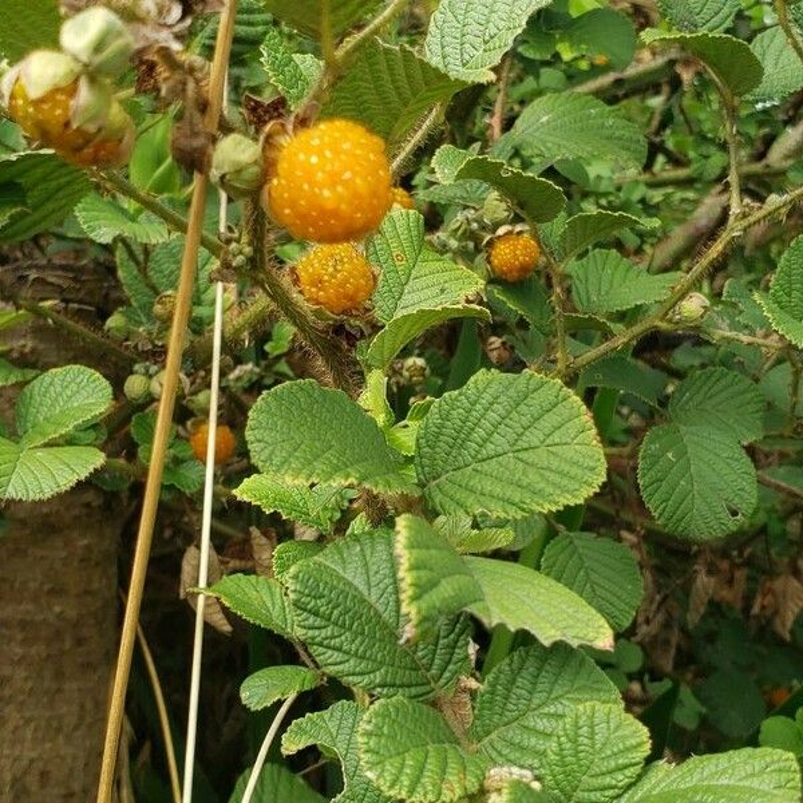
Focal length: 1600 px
**Question:** I'd like to know which is nearer the camera: the flower bud at 98,42 or the leaf stem at 157,209.
A: the leaf stem B: the flower bud
**Answer:** B

**Question:** Judge whether the ripe yellow raspberry at 331,182 lies more than 15cm away from the camera.
A: No B: Yes
**Answer:** B

**Question:** Is the camera closer to the green leaf at 509,447 than to the thorny stem at 731,142?
A: No B: Yes
**Answer:** B

**Question:** Say the depth of the point at 320,442.
A: 10.7cm B: 21.0cm
**Answer:** B

**Question:** Which is the closer of the two, the point at 157,268 or the point at 542,609?
A: the point at 157,268 B: the point at 542,609
**Answer:** B

**Question:** Depth of the point at 30,671 from the viewer?
A: 55.4cm B: 16.4cm C: 37.0cm D: 24.7cm
**Answer:** C

